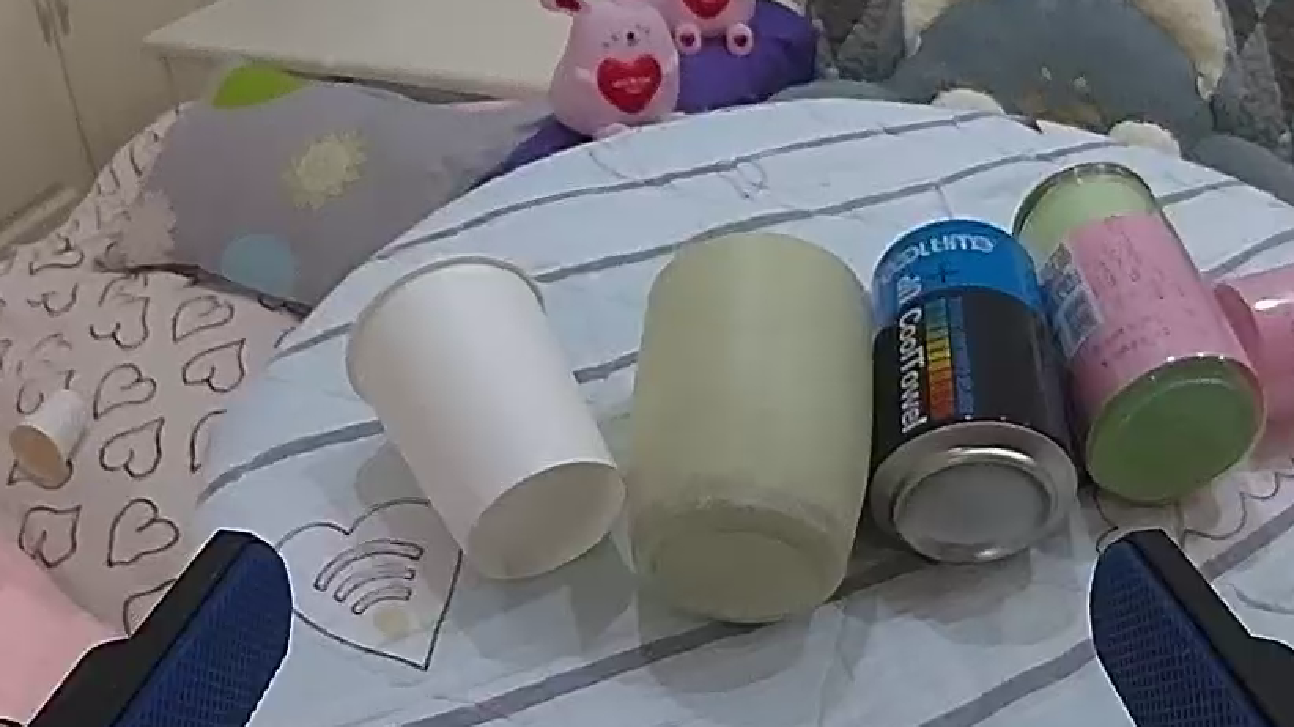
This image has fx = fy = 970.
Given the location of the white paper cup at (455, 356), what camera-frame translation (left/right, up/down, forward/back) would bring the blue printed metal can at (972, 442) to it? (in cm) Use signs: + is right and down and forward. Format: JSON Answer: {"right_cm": -15.0, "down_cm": -2.3, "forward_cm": 2.2}
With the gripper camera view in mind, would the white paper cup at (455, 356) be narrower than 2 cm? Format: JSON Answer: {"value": false}
